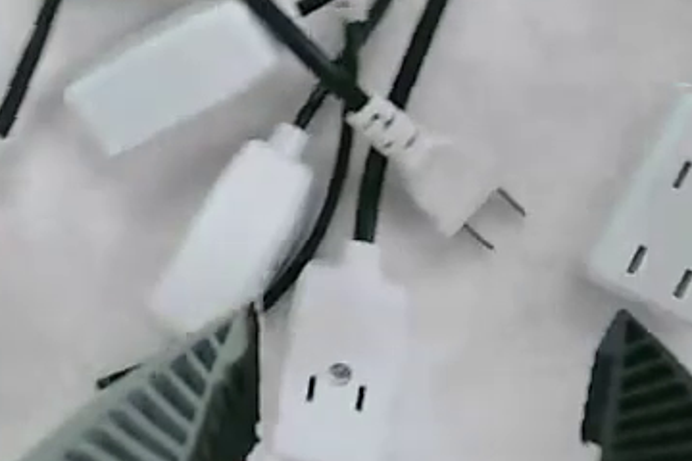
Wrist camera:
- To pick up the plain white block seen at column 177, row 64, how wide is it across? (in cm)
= 2.1
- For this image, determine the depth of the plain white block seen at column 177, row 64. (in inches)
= 7.1
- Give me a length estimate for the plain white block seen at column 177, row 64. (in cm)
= 4.4
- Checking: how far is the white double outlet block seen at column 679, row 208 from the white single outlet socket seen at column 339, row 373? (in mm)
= 85
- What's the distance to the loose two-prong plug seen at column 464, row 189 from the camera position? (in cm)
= 19.5
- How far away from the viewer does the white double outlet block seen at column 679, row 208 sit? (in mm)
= 196
